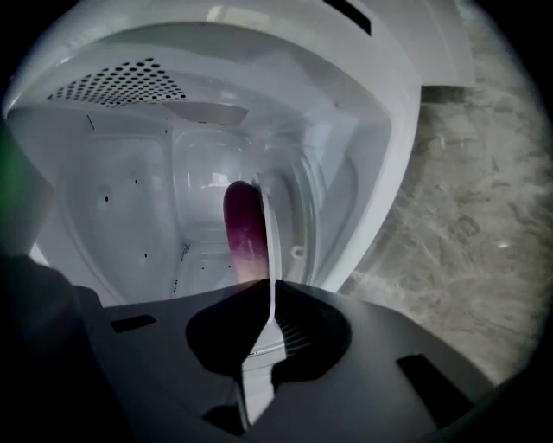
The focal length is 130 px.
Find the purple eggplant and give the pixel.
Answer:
(242, 226)

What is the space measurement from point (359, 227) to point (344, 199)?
0.02 m

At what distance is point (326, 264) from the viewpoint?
86 millimetres

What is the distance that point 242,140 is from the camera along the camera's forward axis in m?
0.23

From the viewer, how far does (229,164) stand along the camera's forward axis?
0.26 meters

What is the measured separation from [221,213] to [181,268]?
5.97 inches

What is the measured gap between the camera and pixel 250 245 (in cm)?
11.2

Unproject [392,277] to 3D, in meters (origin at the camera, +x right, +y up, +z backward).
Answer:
(0.089, -0.044, -0.075)

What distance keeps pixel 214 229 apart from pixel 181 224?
8.1 centimetres

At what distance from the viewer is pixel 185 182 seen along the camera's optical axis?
0.24 m

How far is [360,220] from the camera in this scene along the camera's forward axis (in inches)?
2.49

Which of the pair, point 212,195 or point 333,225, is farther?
point 212,195

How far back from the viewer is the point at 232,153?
0.25 meters

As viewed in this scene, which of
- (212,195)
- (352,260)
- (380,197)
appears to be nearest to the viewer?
(380,197)

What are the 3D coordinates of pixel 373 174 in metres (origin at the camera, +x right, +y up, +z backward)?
(0.049, 0.023, -0.055)

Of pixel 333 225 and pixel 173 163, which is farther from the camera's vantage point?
pixel 173 163

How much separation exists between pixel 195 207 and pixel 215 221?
0.184ft

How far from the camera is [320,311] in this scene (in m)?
0.06
